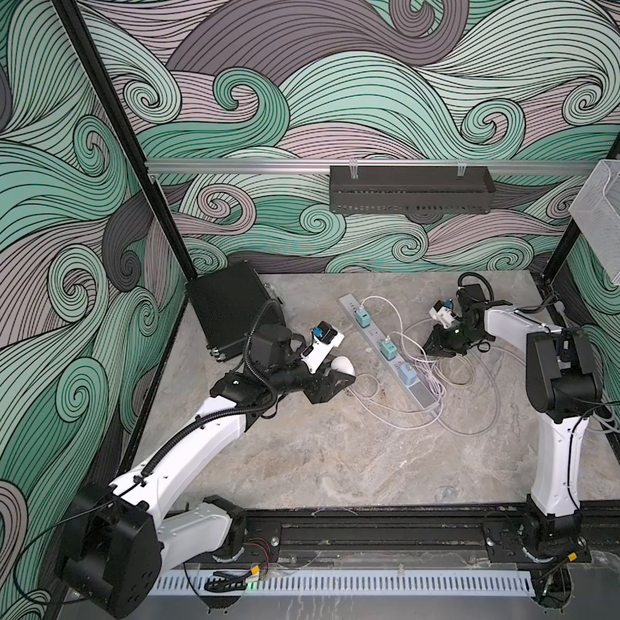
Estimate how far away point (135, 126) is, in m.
0.911
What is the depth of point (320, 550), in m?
0.739
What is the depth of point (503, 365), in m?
1.017
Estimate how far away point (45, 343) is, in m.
0.684
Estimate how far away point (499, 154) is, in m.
0.963
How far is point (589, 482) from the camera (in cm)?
82.4
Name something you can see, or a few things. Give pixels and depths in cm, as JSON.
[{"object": "small teal usb charger", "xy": [363, 320], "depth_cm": 103.5}, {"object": "white usb cable", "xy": [441, 402], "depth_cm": 91.9}, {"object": "beige coiled cable", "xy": [436, 432], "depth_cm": 89.9}, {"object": "black metal box", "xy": [225, 294], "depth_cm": 110.8}]
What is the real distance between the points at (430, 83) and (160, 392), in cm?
99.0
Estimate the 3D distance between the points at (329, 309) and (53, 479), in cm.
72.8
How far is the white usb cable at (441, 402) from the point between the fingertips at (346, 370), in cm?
28.5
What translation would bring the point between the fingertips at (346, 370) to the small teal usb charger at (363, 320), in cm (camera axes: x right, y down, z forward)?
4.3, -9.6, 24.9
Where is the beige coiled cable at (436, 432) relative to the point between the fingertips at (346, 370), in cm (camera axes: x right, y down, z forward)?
21.4, 16.9, 11.4
